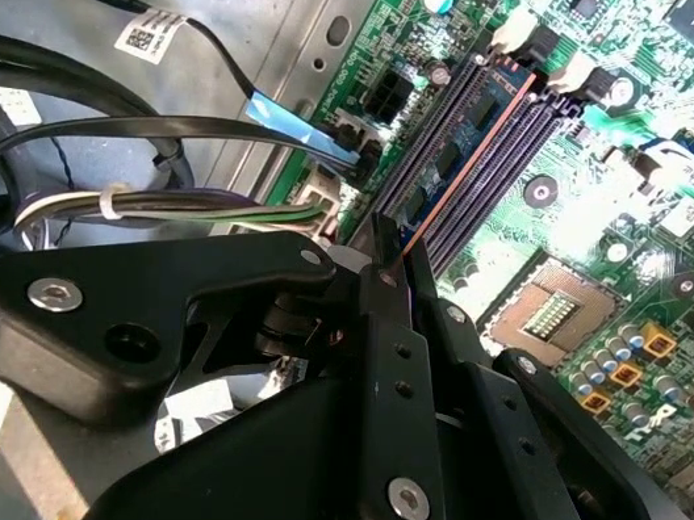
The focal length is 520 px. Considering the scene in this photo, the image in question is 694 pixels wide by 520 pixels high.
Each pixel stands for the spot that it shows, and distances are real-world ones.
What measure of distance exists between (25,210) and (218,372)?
0.072 m

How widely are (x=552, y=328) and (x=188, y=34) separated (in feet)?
0.558

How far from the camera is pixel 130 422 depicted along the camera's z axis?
6.9 cm

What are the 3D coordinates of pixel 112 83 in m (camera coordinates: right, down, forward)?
(-0.064, -0.048, 0.144)

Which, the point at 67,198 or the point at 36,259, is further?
the point at 67,198

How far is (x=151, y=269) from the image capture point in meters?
0.084

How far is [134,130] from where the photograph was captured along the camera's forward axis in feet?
0.437

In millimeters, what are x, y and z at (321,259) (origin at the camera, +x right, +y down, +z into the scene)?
(-6, 0, 117)

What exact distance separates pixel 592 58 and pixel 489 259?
74mm

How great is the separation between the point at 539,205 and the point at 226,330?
123mm

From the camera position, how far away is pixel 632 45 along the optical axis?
15.4 centimetres

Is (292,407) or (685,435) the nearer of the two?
(292,407)

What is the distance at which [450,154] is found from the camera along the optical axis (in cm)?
16.1

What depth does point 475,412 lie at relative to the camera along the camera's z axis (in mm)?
87

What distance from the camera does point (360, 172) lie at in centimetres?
16.1

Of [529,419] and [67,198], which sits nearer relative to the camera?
[529,419]

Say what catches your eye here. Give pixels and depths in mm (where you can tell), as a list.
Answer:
- green motherboard (632, 214): 182 mm
- ram (468, 163)

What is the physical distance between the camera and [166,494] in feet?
0.189
